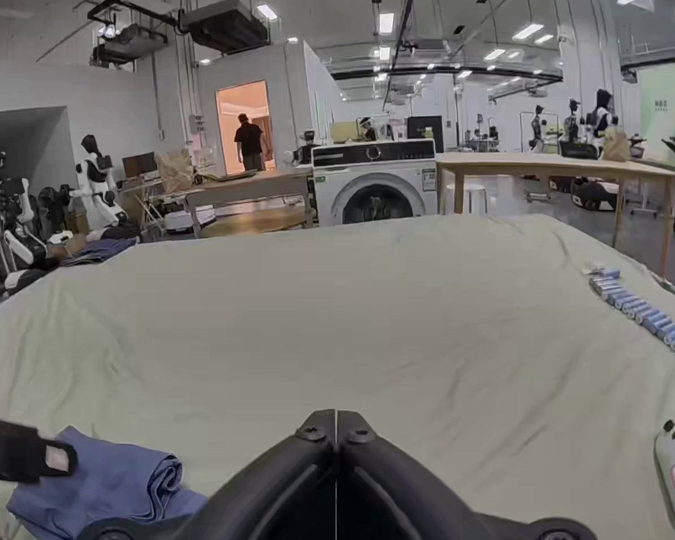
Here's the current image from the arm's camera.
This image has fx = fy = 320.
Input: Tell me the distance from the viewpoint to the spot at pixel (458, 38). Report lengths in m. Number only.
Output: 6.650
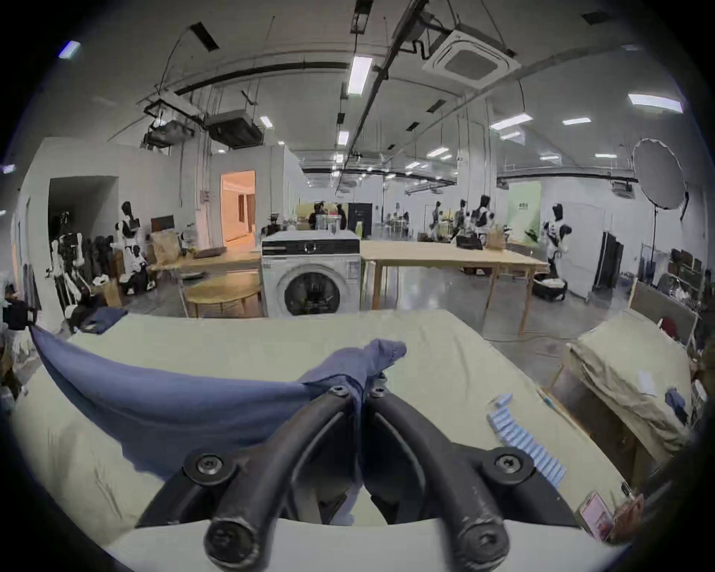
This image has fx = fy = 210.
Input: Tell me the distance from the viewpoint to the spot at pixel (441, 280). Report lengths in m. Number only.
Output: 3.414
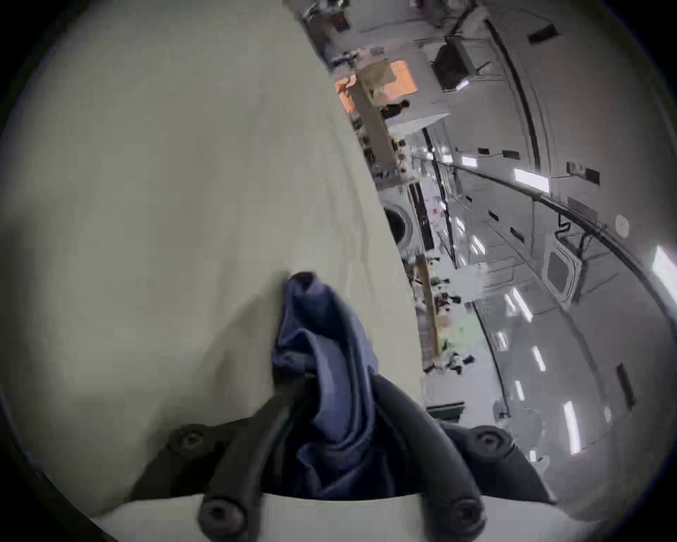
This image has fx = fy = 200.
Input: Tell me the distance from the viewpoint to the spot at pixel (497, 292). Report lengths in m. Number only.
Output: 5.857
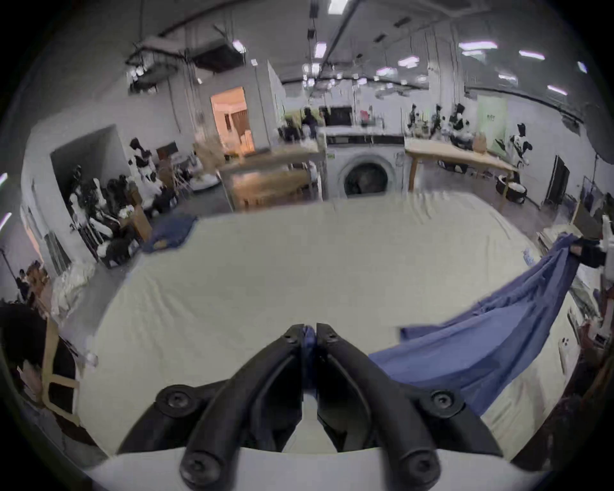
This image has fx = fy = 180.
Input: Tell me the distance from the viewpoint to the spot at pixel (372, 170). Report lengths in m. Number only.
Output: 1.199
